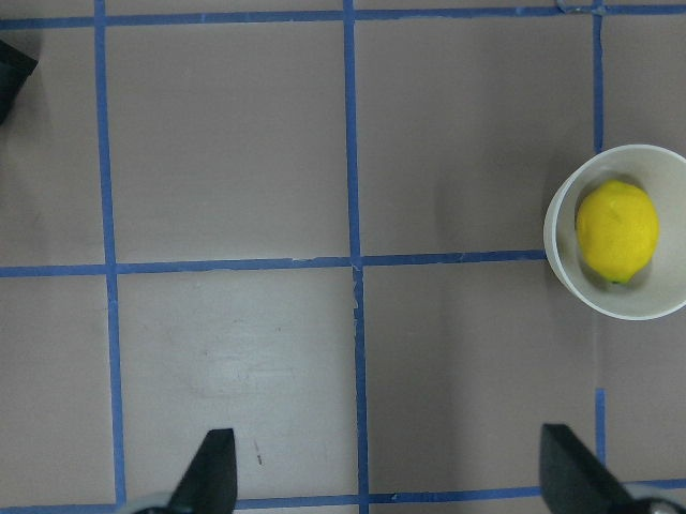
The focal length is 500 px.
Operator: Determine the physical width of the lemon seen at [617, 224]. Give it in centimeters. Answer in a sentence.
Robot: The lemon seen at [617, 224] has a width of 8.3 cm.
